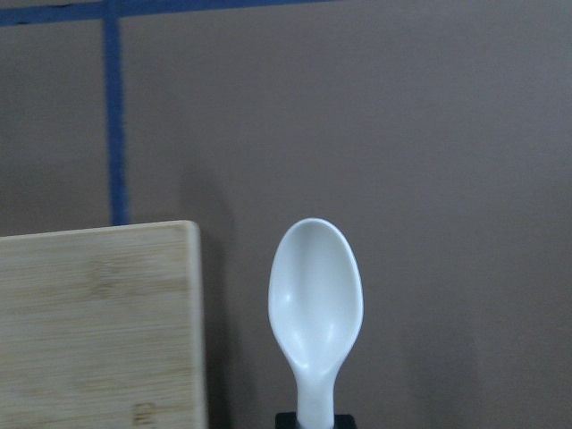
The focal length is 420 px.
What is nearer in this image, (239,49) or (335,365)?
(335,365)

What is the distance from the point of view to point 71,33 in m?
0.23

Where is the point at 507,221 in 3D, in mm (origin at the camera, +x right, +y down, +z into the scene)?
(125, 2, 235)

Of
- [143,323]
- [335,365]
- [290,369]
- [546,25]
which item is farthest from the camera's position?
[546,25]

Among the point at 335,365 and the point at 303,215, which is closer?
the point at 335,365

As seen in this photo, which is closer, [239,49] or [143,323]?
[143,323]

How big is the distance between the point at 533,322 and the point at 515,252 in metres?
0.04

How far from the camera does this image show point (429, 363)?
0.23 m

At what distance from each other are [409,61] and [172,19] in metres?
0.14

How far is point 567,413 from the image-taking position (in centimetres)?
22.6

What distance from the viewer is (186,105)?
0.23 meters

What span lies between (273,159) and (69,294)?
0.12 m

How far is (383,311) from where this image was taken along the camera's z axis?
225mm

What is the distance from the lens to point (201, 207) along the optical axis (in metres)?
0.22

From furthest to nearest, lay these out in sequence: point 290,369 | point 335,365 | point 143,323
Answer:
1. point 290,369
2. point 143,323
3. point 335,365

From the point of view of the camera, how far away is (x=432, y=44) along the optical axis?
0.789ft

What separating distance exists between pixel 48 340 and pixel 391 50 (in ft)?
0.77

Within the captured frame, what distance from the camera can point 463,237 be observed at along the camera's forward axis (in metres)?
0.23

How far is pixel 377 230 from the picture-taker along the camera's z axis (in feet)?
0.75

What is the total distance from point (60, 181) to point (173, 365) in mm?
113

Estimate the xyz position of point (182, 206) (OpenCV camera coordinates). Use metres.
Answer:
(-0.055, -0.006, 0.222)

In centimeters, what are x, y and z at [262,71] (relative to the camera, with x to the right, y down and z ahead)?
(-1.4, -8.1, 23.3)

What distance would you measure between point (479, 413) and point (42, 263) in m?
0.24
